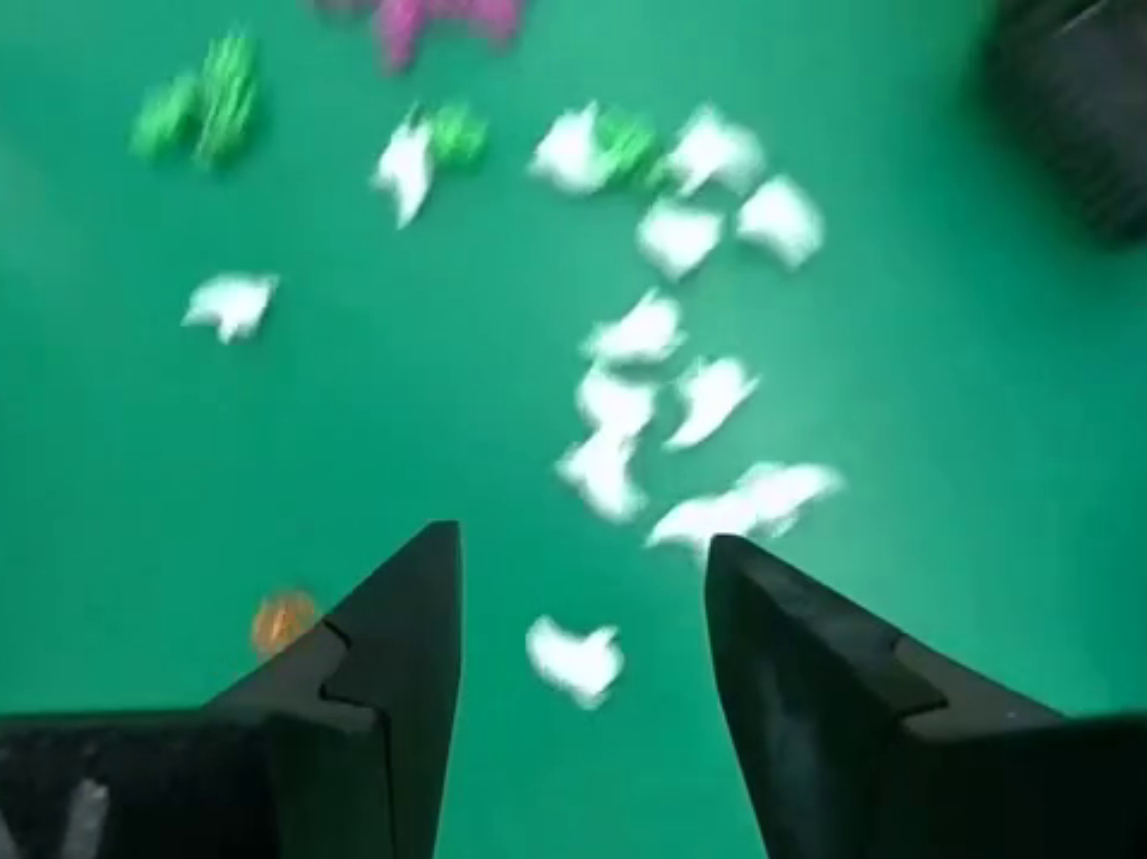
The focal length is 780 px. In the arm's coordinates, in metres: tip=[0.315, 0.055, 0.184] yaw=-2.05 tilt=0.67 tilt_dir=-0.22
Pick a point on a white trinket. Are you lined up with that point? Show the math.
White trinket: pixel (574, 658)
Going straight down, the gripper lands at: (642, 624)
Gap right in the picture: about -0.024 m
Gap up in the picture: about -0.012 m
Picture right, in the arm's axes = (cos(yaw), sin(yaw)) = (cos(-2.05), sin(-2.05)) = (-0.461, -0.887)
Picture up, in the arm's axes = (-sin(yaw), cos(yaw)) = (0.887, -0.461)
Move = gap right * picture right + gap up * picture up = -0.024 * (-0.461, -0.887) + (-0.012) * (0.887, -0.461) = (0.000, 0.027) m
New position = tip + move = (0.315, 0.055) + (0.000, 0.027) = (0.315, 0.082) m
Distance to move = sqrt(0.000^2 + 0.027^2) = 0.027 m
Lined up (within 0.02 m)? 0.027 >= 0.02, so no
